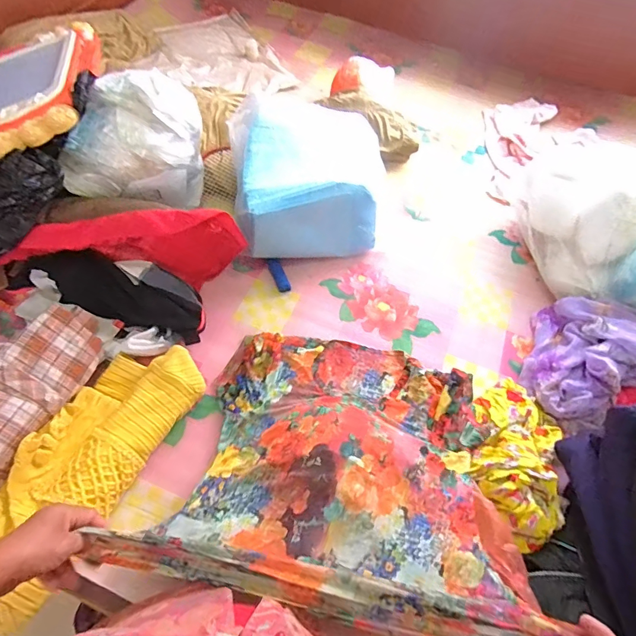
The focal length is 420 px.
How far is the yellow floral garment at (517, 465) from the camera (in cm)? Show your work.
Edges: (519, 384), (521, 552)
Real size ≈ 27.8 cm
Size in the image = √((521 − 519)² + (552 − 384)²) = 168 px
Distance = focal length × real size / size in the image = 420 × 27.8 / 168 = 69.5 cm
